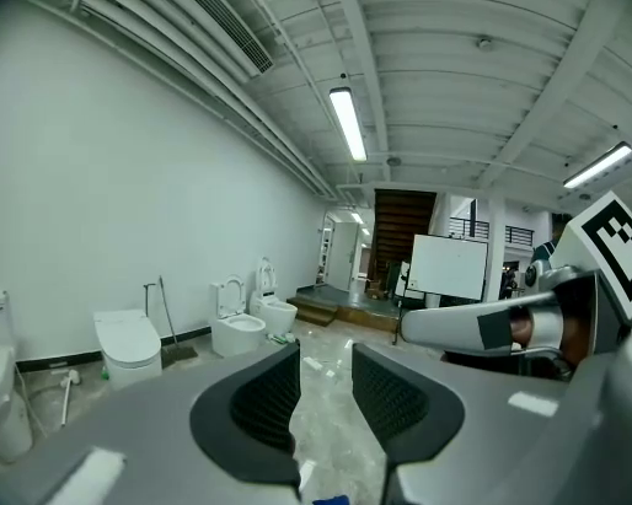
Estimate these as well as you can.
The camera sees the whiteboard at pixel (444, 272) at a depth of 2.4 meters.
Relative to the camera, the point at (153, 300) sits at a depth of 1.4 meters.
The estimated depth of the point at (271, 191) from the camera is 2.7 meters.
